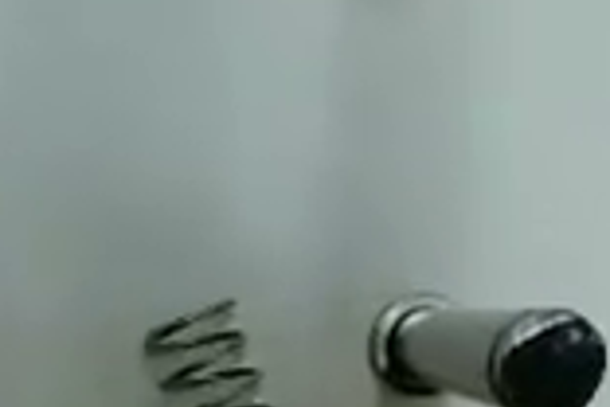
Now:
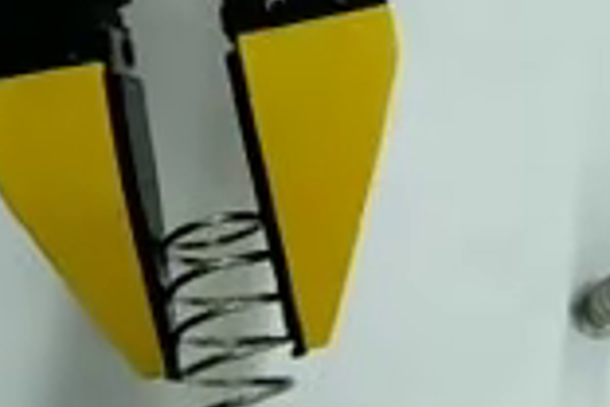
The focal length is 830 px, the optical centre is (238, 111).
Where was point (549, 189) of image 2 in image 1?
out of view
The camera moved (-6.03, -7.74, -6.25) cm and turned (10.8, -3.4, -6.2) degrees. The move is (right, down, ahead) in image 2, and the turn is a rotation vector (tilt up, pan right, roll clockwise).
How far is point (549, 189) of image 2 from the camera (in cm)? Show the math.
Match in image 1: out of view, so can't triangulate
Depth by eye ≈ 23.4 cm
